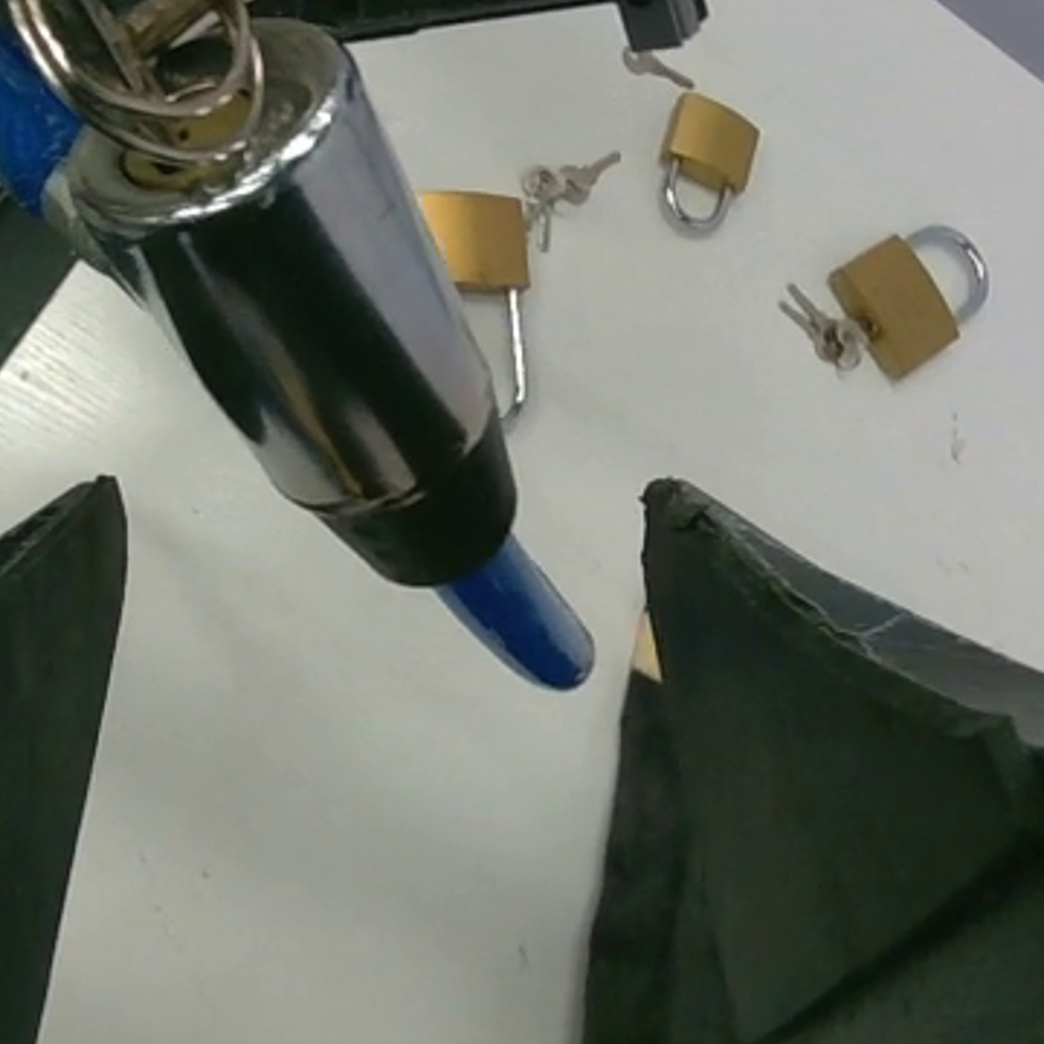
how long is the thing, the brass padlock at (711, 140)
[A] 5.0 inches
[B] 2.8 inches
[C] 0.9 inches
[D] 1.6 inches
[B]
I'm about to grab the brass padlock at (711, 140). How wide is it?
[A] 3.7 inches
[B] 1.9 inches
[B]
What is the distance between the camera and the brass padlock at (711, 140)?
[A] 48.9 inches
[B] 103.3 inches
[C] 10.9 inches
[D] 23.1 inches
[D]
